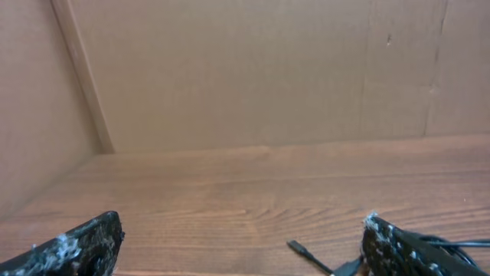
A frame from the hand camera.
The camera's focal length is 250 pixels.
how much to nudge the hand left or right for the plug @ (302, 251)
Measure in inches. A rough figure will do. Approximately 3 inches to the right.
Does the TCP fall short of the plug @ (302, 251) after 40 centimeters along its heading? No
